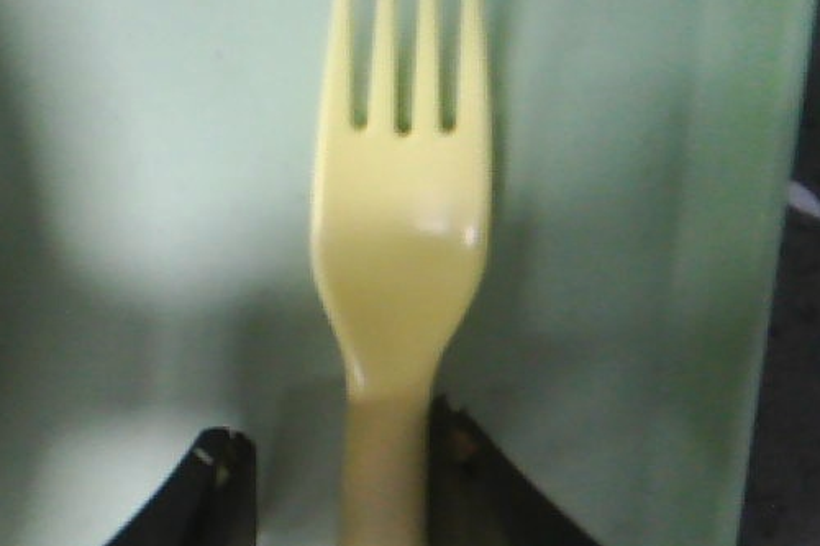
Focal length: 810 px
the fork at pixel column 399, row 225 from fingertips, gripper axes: 7 mm to the right; 37 mm up; 7 mm forward
